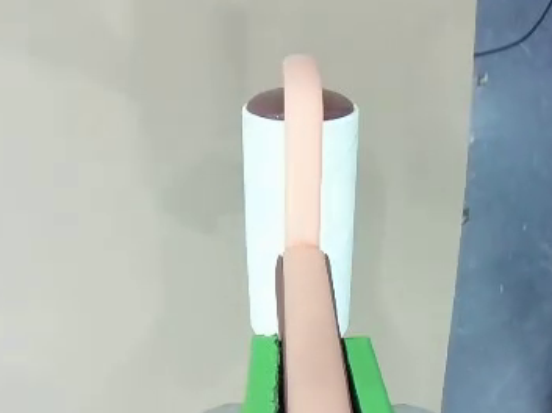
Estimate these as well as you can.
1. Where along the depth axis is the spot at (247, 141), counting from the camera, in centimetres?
Close to 20.9 centimetres.
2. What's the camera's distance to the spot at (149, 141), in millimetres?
The depth is 302 millimetres.
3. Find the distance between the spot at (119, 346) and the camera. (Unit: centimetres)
It's 35.5 centimetres away.
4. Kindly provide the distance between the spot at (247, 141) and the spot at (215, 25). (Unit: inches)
Around 3.9 inches.
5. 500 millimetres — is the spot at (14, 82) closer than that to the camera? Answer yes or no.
Yes.
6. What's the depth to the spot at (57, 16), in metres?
Somewhere near 0.272 metres.
